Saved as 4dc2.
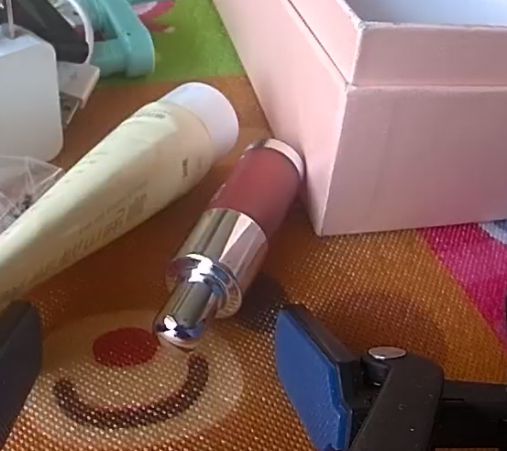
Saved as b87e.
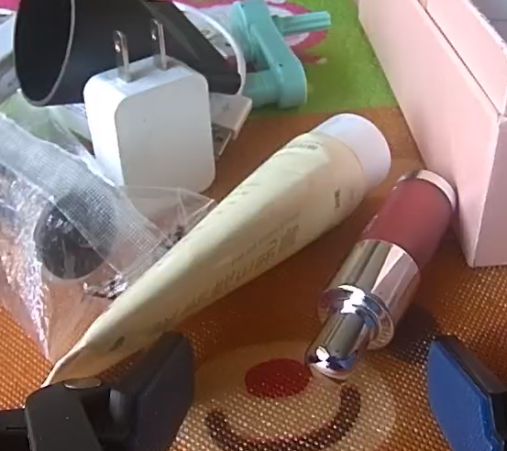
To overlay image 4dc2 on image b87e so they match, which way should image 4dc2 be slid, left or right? right
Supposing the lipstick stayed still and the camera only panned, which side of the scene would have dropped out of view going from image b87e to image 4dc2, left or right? left
